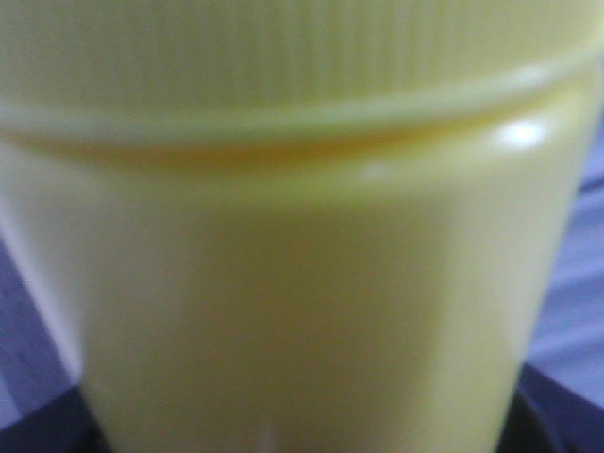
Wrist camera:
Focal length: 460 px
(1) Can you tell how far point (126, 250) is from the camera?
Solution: 9.2 cm
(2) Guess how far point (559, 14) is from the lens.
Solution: 17.6 cm
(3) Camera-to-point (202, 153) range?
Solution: 9.6 cm
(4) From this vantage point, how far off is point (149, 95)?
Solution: 9.3 cm
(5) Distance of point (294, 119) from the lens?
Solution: 9.9 cm
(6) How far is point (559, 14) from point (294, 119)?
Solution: 13.7 cm
